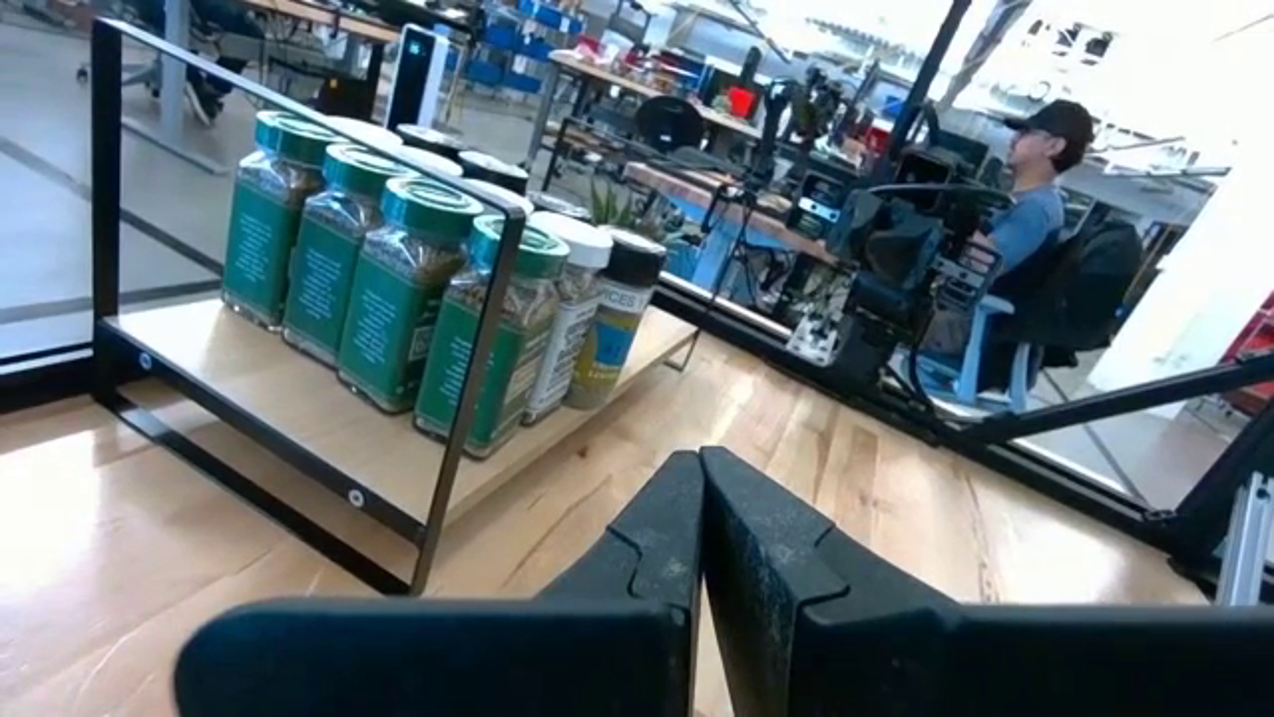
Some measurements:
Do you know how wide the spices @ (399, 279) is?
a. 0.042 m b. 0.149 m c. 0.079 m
a. 0.042 m
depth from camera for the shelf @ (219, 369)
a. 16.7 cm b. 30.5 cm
b. 30.5 cm
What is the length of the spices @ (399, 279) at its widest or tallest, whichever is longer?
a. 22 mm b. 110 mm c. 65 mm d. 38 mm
b. 110 mm
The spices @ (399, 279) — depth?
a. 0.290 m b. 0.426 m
a. 0.290 m
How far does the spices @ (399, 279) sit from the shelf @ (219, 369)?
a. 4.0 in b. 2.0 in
a. 4.0 in
